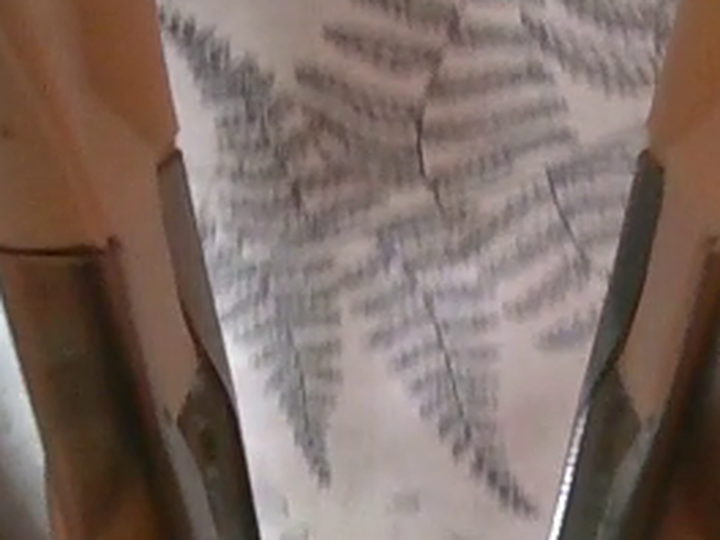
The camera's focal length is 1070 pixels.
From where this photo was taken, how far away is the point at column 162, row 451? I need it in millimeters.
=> Roughly 72 mm.
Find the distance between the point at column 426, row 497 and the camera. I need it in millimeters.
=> Roughly 136 mm.
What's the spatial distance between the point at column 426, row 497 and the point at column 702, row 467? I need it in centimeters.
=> Roughly 7 cm.
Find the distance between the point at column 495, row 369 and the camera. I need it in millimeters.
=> Roughly 126 mm.
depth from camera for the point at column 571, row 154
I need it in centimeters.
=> Roughly 11 cm.
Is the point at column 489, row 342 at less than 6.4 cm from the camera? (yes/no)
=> No.
